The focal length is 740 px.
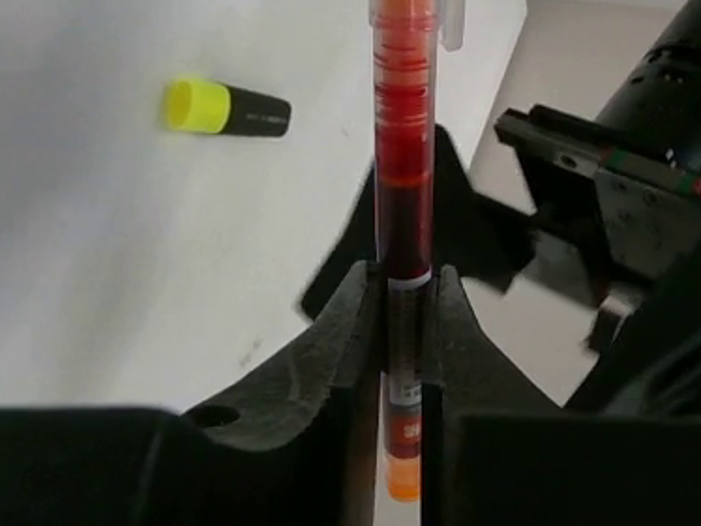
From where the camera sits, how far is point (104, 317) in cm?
38.2

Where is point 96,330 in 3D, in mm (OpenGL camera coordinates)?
(-123, -32, -381)

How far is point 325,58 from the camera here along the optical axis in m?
0.50

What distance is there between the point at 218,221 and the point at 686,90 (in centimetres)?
28.6

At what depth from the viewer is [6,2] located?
0.929ft

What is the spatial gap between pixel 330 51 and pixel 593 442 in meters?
0.50

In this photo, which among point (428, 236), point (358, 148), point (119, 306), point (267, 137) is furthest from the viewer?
point (358, 148)

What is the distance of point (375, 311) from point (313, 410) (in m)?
0.04

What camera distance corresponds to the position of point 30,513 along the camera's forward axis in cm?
3.4

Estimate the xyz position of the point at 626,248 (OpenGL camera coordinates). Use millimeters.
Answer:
(88, 5, -228)

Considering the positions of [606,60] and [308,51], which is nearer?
[308,51]

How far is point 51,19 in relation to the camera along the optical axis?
0.993 ft

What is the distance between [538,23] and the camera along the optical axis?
925mm

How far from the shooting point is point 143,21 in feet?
1.13

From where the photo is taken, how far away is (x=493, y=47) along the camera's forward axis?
83.1 centimetres

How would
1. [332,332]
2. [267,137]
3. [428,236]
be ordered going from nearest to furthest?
1. [332,332]
2. [428,236]
3. [267,137]

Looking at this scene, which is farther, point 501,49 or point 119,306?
point 501,49

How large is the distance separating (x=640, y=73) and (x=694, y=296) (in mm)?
110

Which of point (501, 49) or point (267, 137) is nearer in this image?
point (267, 137)

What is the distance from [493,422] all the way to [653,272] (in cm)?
21.4

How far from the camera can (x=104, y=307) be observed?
38.1 centimetres

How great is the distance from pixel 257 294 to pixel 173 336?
83mm

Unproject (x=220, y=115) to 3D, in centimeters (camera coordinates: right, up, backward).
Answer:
(-6.8, 7.9, -39.3)
